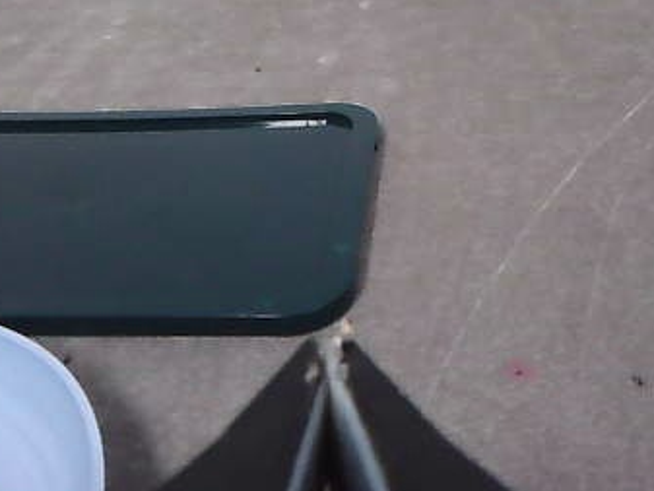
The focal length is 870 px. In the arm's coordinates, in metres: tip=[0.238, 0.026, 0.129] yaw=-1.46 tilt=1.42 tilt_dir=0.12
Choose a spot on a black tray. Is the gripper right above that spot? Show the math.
Black tray: at (202, 220)
Going straight down, the gripper lands: below the picture
Gap right in the picture ≈ -0.059 m
Gap up in the picture ≈ 0.225 m
Picture right, in the arm's axes = (cos(yaw), sin(yaw)) = (cos(-1.46), sin(-1.46)) = (0.111, -0.994)
Picture up, in the arm's axes = (-sin(yaw), cos(yaw)) = (0.994, 0.111)
Move = gap right · picture right + gap up · picture up = -0.059 · (0.111, -0.994) + 0.225 · (0.994, 0.111) = (0.217, 0.084) m
Goal = tip + move = (0.238, 0.026) + (0.217, 0.084) = (0.455, 0.110) m
Distance to move = √(0.217² + 0.084²) = 0.233 m
Lined up (within 0.02 m)? 0.233 ≥ 0.02, so no
